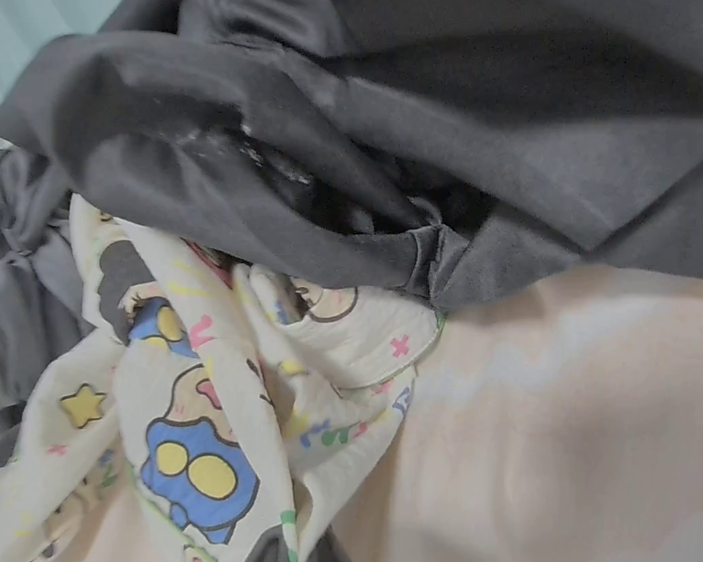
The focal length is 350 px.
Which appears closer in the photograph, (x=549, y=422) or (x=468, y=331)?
(x=549, y=422)

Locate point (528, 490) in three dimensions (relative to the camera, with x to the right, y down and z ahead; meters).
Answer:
(0.055, 0.058, 0.088)

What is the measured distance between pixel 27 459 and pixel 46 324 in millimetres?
61

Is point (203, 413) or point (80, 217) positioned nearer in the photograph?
point (203, 413)

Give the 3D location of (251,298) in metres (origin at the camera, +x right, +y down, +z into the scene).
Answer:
(-0.028, 0.005, 0.098)

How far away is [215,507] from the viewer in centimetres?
7.8

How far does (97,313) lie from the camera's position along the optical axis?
105 millimetres

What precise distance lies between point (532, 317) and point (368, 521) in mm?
87

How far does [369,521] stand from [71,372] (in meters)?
0.134

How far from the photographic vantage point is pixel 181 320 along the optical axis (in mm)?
100

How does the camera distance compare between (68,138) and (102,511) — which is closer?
(68,138)

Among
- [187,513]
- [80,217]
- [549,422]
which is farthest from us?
[80,217]

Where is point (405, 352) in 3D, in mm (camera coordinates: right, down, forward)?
(17, 22, 111)

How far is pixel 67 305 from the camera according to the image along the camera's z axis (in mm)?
127

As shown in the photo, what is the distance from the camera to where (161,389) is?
0.092 meters

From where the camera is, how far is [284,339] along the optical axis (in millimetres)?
93

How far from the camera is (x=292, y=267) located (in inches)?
3.84

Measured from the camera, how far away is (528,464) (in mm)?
93

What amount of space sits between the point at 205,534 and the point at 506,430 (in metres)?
0.097

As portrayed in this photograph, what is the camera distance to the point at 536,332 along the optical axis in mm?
117

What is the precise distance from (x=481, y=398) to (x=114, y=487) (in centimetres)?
15.6

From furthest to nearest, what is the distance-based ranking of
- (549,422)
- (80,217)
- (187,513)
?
1. (80,217)
2. (549,422)
3. (187,513)

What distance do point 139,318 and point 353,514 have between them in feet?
0.308
